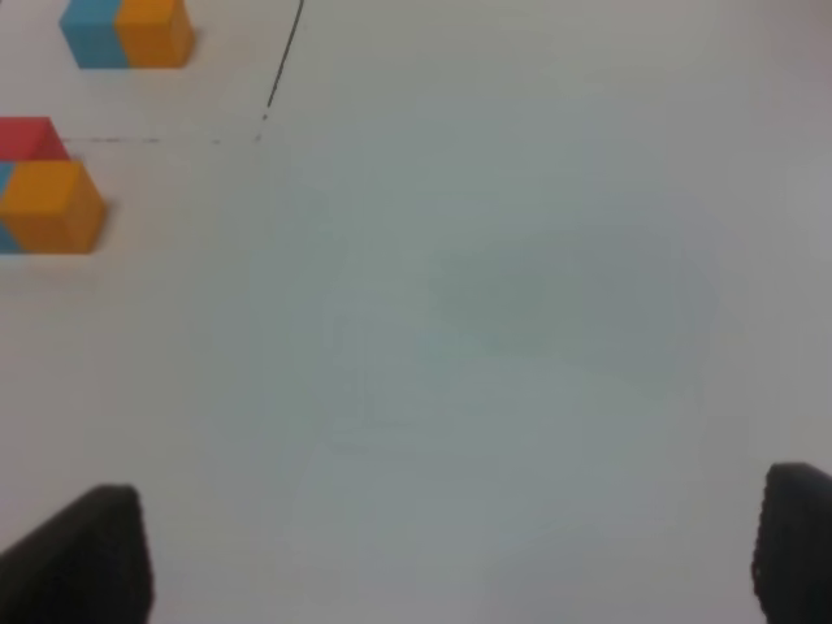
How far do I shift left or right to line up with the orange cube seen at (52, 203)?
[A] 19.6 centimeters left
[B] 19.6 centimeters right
A
